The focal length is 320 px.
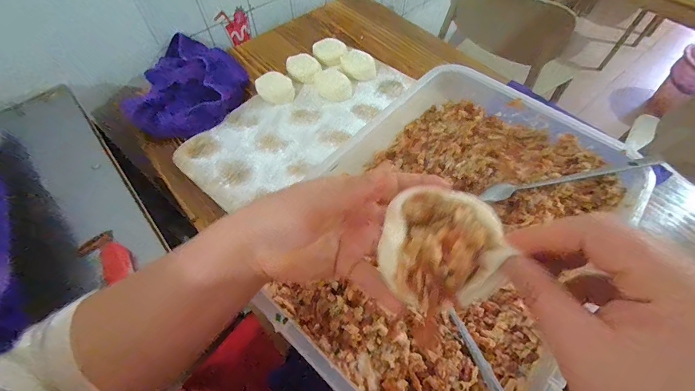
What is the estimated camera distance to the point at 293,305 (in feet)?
0.992

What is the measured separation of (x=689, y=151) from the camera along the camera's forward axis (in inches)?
26.11

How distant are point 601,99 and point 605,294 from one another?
87.97 inches

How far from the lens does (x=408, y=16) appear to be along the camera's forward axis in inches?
41.10

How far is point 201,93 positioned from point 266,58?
25.7 centimetres

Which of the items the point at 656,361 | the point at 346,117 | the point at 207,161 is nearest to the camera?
the point at 656,361

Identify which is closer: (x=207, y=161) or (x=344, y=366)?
(x=344, y=366)

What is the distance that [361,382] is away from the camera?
0.257 meters

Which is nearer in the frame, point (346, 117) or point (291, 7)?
point (346, 117)

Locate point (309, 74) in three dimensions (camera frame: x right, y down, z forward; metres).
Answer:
(-0.068, -0.220, 0.586)

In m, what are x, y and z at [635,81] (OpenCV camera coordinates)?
(1.710, -0.679, 1.910)

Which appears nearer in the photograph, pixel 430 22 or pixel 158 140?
pixel 158 140

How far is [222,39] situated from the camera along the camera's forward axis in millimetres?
696

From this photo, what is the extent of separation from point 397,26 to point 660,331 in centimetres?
83.1

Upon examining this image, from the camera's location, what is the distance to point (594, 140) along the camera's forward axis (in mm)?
366

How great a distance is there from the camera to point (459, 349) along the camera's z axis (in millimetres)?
283

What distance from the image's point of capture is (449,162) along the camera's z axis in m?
0.398

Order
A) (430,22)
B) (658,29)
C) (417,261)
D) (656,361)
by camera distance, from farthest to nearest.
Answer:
(658,29) > (430,22) > (417,261) > (656,361)

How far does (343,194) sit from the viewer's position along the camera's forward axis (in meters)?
0.230

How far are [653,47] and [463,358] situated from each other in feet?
8.414

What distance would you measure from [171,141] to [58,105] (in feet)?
0.608

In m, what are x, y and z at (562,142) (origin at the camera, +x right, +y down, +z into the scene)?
(0.252, -0.062, 0.377)

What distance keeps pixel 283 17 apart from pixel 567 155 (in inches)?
26.23
